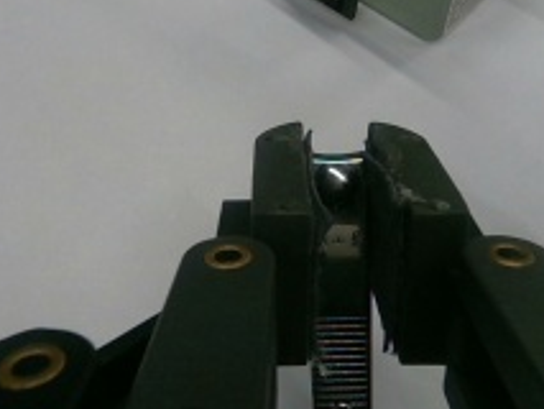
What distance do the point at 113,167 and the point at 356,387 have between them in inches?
3.77

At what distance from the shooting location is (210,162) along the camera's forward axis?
0.15 m

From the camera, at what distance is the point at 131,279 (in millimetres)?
140

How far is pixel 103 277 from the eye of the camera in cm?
14.1

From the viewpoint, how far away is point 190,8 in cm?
18.3

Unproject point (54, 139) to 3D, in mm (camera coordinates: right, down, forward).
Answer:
(-63, -19, 162)

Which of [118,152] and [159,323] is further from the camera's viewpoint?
[118,152]

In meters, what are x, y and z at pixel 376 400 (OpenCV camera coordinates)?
(0.023, 0.042, 0.121)

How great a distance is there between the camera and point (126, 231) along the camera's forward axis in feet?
0.48

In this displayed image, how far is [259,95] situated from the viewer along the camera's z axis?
164mm

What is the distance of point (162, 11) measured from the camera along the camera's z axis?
18.4 cm

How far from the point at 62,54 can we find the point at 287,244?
13.1 cm

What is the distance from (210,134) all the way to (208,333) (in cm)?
10.3

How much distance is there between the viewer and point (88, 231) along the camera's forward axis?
0.483 feet

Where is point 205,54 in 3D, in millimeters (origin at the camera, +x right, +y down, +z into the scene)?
(-21, -47, 173)

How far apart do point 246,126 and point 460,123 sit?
2.39 inches

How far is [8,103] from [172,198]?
2.52 inches

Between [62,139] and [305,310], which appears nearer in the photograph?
[305,310]

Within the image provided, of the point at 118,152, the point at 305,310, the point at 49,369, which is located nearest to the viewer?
the point at 49,369

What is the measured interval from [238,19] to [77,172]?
0.233 feet

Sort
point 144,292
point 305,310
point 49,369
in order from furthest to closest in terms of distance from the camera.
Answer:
point 144,292
point 305,310
point 49,369

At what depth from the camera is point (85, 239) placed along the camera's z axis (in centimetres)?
14.6

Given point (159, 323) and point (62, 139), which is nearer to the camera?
point (159, 323)
